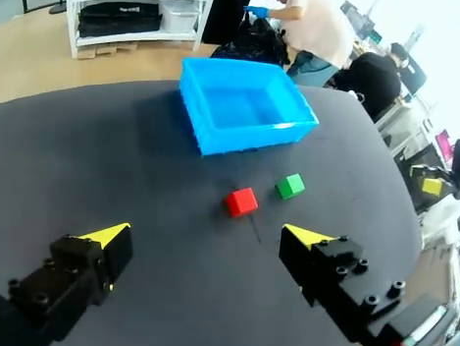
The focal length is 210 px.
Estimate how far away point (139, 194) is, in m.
0.27
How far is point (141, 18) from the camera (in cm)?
136.1
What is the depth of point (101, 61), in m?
1.38
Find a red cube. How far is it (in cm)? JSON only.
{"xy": [242, 201], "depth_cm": 27.0}
